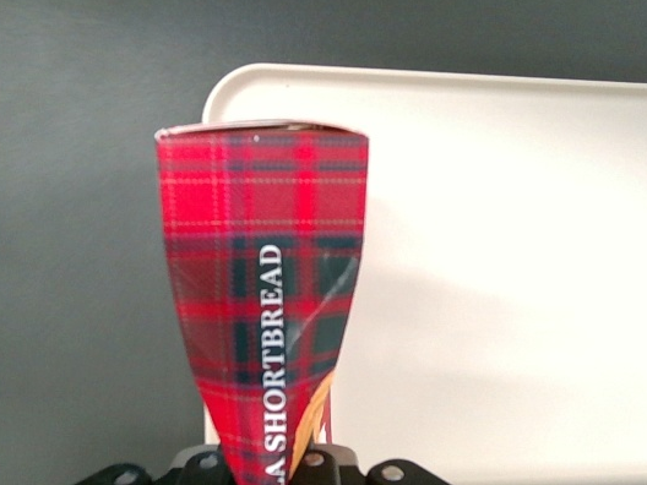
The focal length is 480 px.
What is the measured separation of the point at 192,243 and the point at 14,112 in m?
0.223

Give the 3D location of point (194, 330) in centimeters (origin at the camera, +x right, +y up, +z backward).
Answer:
(-2.7, -1.8, -9.8)

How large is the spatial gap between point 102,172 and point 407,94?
17.3cm

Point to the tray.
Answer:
(496,272)

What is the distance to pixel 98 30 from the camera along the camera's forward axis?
0.256 m

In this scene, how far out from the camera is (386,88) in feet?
0.870

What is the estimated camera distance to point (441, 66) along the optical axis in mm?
281

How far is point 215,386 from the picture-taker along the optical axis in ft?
0.327

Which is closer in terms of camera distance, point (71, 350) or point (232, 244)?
point (232, 244)

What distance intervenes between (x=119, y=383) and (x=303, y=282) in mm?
218

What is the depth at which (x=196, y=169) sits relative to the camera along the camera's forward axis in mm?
91

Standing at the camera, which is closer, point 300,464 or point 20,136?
point 300,464

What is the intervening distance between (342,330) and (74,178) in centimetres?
21.4

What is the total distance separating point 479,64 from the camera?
284mm

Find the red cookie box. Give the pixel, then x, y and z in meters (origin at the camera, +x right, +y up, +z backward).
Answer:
(265, 322), at (-0.012, -0.016, -0.096)

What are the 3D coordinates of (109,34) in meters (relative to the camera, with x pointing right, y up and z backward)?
(-0.116, 0.112, -0.257)

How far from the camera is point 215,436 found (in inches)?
10.78

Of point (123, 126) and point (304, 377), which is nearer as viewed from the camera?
point (304, 377)

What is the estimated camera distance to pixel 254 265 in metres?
0.094
